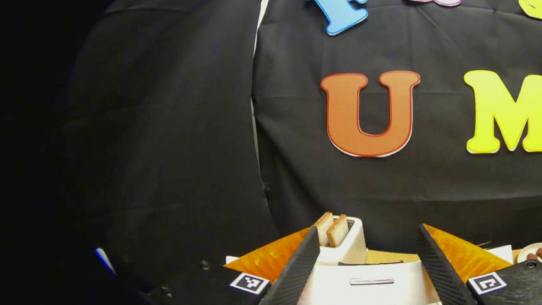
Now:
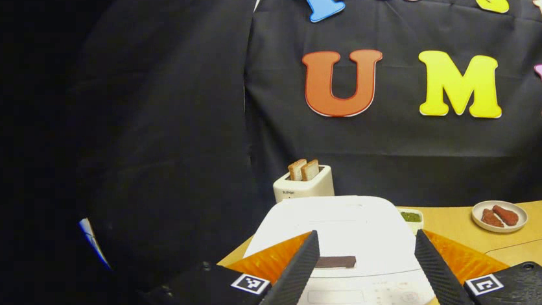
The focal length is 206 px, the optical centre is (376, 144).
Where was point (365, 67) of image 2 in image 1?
[399, 93]
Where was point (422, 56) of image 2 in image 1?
[468, 77]
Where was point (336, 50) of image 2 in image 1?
[361, 72]
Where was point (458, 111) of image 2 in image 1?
[511, 147]
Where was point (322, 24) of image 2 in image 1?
[342, 38]
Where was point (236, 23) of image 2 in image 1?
[238, 41]
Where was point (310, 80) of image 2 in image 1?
[333, 111]
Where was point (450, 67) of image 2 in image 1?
[501, 90]
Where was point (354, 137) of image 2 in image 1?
[389, 180]
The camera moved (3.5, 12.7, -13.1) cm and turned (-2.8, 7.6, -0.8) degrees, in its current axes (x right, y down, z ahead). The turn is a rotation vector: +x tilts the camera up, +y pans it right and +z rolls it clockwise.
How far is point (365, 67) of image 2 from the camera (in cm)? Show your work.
In image 1: (399, 93)
Lens distortion: too large to triangulate
Depth ≈ 73.9 cm
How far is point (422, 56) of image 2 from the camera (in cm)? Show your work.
In image 1: (468, 77)
Lens distortion: too large to triangulate
Depth ≈ 72.3 cm
